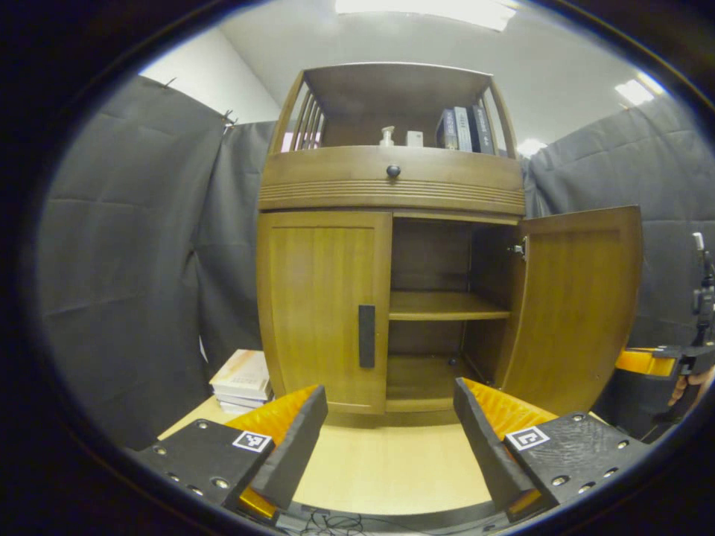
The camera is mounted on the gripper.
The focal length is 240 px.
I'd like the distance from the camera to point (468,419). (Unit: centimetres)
8.5 cm
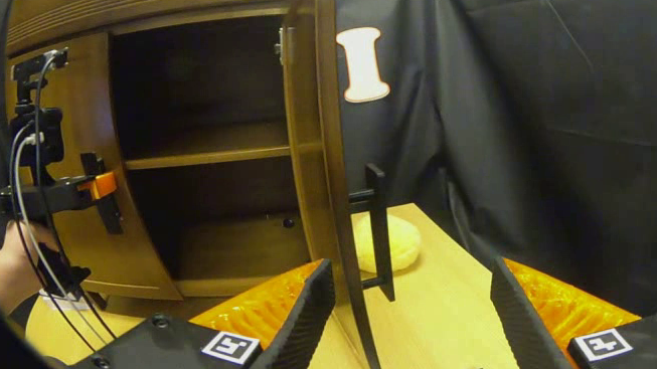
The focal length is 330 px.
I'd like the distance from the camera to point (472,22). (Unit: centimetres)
88.4 cm
